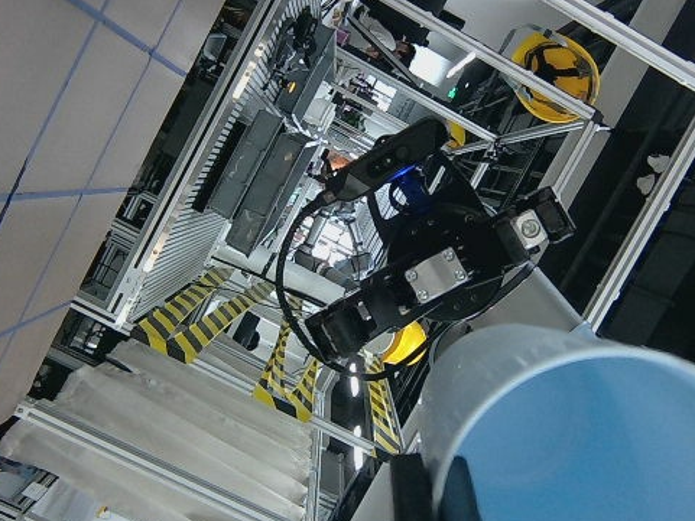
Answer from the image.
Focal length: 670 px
1. Give me the range from the camera to point (3, 370).
A) 52.4 cm
B) 77.4 cm
C) 114.4 cm
C
2. At what distance from the camera does point (36, 29) appear?
A) 47.5 cm
B) 67.5 cm
C) 33.4 cm
B
3. How long would a straight line from point (486, 495) to point (2, 228) be?
A) 79.6 cm
B) 143.4 cm
A
4. Can you tell how far point (486, 495) is from the camera?
A) 21.1 cm
B) 39.3 cm
A
5. Which is closer to the camera if you compare point (161, 88) and point (42, 74)?
A) point (42, 74)
B) point (161, 88)
A
